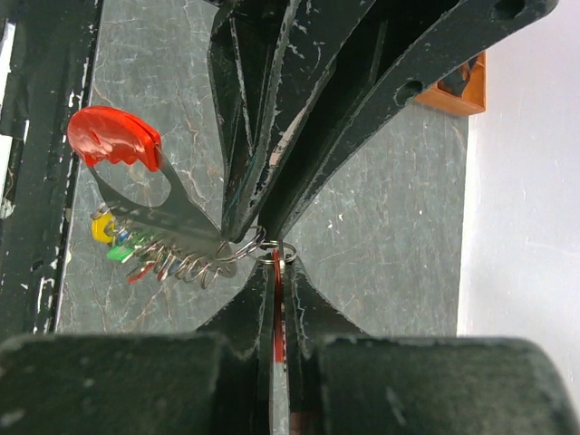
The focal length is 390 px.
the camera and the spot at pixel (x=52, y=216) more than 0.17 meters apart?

Yes.

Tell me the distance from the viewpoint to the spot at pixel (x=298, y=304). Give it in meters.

0.095 meters.

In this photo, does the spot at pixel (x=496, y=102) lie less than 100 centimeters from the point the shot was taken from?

Yes.

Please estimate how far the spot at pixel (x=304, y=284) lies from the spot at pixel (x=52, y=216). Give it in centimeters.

32.3 centimeters.

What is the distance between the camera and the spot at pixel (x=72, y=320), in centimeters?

35.8 centimeters.

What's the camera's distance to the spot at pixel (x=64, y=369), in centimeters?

3.2 centimeters.

